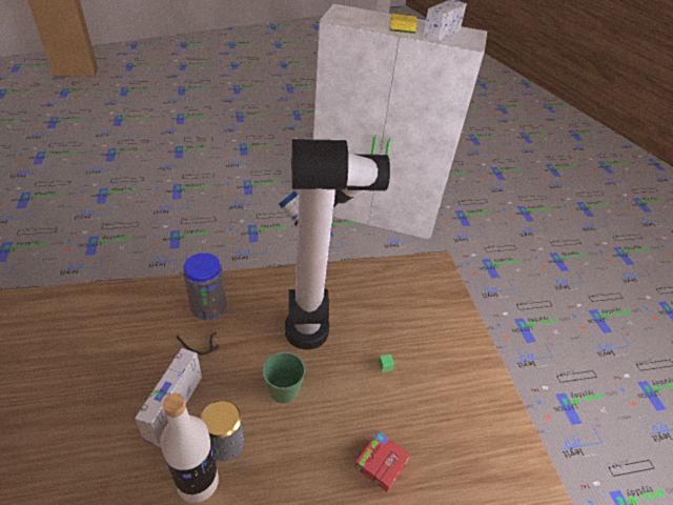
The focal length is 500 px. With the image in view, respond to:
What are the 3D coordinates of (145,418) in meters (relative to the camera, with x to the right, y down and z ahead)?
(-0.353, 0.306, 0.924)

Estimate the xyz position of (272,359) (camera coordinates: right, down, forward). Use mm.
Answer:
(-135, 226, 1057)

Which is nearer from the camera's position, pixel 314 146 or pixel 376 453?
pixel 314 146

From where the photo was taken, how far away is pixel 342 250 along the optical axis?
7.510 feet

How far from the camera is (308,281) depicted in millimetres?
1012

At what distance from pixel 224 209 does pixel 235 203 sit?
68 millimetres

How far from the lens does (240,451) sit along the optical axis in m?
0.984

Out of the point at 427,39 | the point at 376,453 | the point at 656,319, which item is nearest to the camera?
the point at 376,453

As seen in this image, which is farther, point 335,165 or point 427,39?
point 427,39

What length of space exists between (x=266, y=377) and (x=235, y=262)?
3.928 feet

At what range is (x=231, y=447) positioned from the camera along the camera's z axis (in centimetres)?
94.0

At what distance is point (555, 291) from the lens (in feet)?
7.250

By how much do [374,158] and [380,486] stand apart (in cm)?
66.9

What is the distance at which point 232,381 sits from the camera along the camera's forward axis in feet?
3.598

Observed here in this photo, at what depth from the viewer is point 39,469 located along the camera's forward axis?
36.85 inches

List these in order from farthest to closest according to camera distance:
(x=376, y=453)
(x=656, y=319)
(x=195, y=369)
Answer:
(x=656, y=319), (x=195, y=369), (x=376, y=453)

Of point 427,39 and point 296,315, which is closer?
point 296,315

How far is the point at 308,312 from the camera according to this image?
3.599 feet

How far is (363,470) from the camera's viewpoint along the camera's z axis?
0.966 meters

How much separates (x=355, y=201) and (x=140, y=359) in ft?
4.672

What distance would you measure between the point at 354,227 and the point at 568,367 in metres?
1.095

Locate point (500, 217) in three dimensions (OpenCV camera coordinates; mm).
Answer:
(836, -180, 2552)

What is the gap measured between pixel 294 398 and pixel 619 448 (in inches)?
50.63
